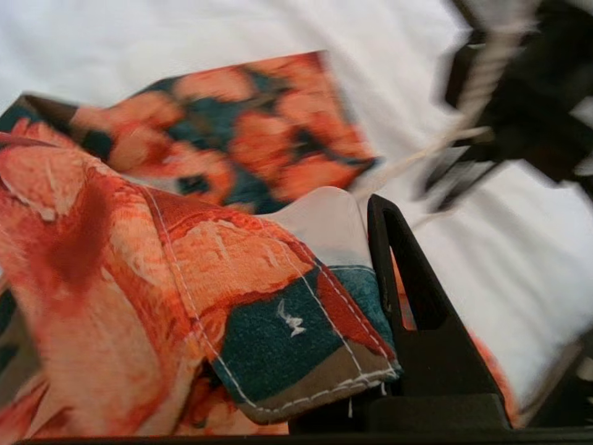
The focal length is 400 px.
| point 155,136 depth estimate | 39.4 cm |
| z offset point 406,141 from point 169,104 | 6.4 cm |
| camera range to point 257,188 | 40.4 cm |
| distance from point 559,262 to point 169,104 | 48.7 cm |
